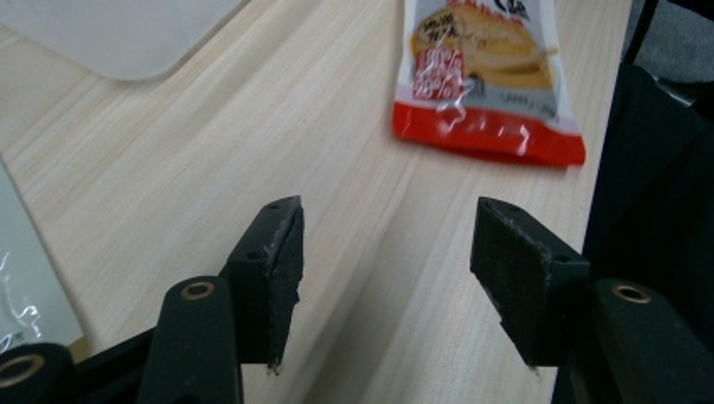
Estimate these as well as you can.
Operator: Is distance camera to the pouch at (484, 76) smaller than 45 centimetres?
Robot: yes
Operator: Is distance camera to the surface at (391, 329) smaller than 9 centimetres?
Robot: no
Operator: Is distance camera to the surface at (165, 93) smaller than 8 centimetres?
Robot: no
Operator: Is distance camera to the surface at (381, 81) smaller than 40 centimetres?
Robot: yes
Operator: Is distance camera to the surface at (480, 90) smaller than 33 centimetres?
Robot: yes
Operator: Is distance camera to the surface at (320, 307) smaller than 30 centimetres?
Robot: yes
